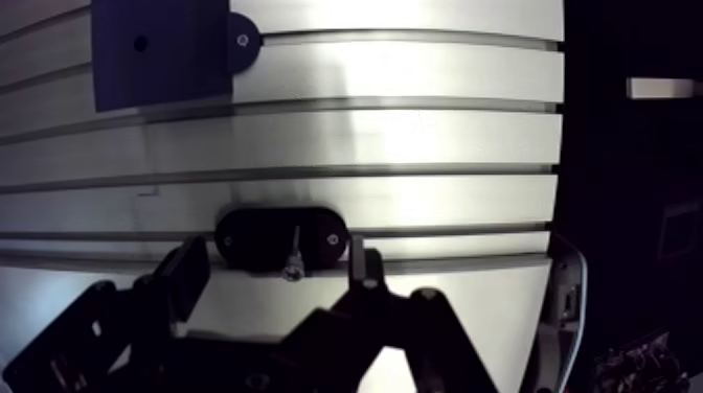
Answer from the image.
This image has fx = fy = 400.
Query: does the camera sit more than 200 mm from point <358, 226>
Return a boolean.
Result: true
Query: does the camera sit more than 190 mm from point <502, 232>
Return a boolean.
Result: true
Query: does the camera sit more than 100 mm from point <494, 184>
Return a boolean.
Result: true
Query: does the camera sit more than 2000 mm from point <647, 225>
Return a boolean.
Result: false
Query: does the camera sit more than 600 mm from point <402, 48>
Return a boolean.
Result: false
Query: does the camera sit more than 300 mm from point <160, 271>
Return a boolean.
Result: false
